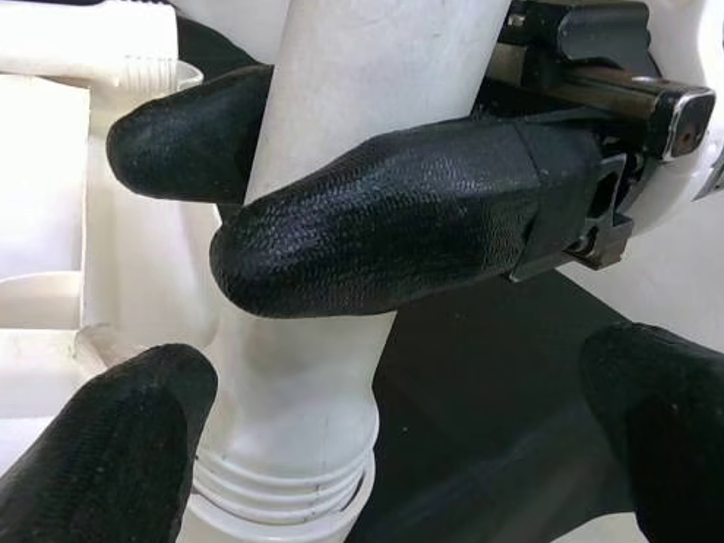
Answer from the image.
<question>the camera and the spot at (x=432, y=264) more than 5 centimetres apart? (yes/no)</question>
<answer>yes</answer>
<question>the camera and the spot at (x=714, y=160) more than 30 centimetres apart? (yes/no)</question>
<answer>no</answer>
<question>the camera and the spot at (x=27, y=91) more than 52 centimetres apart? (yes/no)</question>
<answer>no</answer>
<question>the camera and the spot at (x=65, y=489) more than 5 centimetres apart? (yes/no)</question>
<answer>yes</answer>
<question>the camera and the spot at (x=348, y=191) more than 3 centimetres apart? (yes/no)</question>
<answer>yes</answer>
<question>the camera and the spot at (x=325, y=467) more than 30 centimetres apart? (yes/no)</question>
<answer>no</answer>
